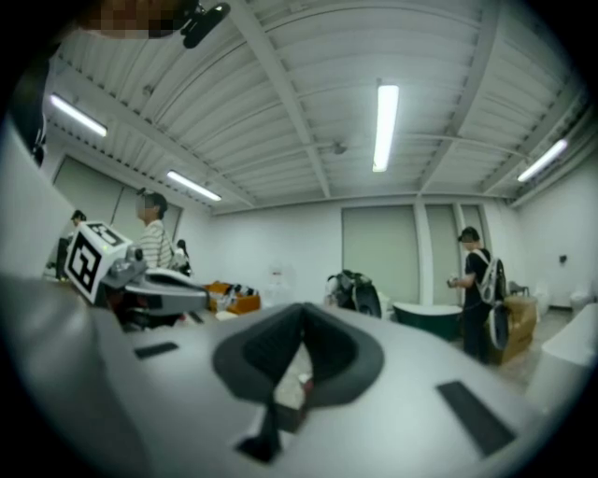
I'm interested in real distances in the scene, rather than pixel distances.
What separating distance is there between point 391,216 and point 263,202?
118.88 inches

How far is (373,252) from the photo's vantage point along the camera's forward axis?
261.7 cm

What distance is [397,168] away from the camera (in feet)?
6.663

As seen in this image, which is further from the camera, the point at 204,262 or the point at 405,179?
the point at 204,262

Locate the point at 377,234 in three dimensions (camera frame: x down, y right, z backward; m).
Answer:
(0.012, 1.494, -2.673)

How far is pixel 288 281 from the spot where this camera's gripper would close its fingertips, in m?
2.966

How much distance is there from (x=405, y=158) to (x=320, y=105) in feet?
5.108

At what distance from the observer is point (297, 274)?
2.899 m

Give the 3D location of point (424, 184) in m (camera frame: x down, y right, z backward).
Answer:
(-0.922, 2.226, -2.028)

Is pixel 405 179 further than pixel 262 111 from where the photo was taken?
Yes

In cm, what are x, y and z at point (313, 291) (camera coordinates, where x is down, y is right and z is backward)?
(117.1, 19.4, -271.5)

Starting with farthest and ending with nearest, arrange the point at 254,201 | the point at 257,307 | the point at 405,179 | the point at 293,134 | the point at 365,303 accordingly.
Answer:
1. the point at 254,201
2. the point at 257,307
3. the point at 405,179
4. the point at 293,134
5. the point at 365,303

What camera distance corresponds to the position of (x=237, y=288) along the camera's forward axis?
2976mm

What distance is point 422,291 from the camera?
6.589ft

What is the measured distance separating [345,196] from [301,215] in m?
1.072

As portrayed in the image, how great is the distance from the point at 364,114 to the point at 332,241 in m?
2.226

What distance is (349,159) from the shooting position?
200.8cm

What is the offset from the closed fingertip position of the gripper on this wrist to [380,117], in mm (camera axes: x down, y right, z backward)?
(-1130, 711, -856)

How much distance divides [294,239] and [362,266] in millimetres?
1540

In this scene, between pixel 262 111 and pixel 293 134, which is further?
pixel 293 134

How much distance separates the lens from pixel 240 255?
3.485m

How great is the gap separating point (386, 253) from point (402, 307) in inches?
41.92

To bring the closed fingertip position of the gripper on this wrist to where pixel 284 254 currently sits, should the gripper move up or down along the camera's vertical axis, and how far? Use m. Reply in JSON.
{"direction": "down", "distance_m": 0.402}

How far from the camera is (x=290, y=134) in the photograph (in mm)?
1636

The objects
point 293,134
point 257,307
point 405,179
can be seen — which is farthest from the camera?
point 257,307

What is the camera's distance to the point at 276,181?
8.978ft

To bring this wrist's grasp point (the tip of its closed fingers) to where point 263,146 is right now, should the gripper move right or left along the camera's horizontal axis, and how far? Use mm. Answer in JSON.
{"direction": "left", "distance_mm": 598}
